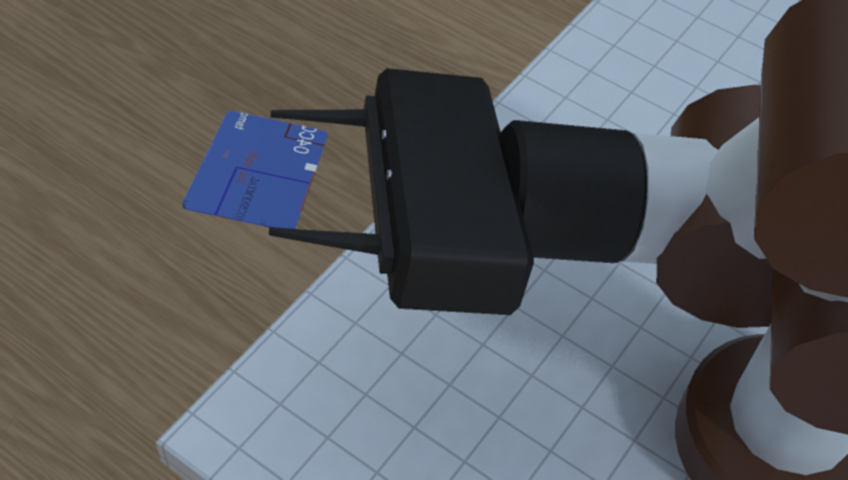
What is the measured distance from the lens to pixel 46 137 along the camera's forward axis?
5.989 ft

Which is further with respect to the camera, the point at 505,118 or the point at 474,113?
the point at 505,118

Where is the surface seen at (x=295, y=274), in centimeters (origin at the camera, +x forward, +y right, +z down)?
(168.4, -19.7, 5.3)

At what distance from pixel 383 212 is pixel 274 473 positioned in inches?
7.24

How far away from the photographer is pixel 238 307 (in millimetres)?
1642

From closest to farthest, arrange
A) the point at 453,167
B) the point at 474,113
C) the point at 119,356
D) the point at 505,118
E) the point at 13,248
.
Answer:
1. the point at 453,167
2. the point at 474,113
3. the point at 505,118
4. the point at 119,356
5. the point at 13,248

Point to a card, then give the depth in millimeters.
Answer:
(257, 171), 541 millimeters

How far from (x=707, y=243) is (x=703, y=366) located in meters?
0.115

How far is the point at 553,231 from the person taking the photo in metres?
0.544

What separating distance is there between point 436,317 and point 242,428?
5.45 inches

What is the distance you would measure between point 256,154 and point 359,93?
4.560 feet

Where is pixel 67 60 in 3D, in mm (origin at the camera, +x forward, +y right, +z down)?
(1936, -627, -316)

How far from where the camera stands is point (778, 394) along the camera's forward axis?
1.696 ft

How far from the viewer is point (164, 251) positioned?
169.7 cm

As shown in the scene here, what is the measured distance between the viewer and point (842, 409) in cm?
51.5

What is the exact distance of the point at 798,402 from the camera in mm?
518

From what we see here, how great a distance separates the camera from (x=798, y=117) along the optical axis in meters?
0.418

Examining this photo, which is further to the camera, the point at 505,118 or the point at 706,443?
the point at 505,118
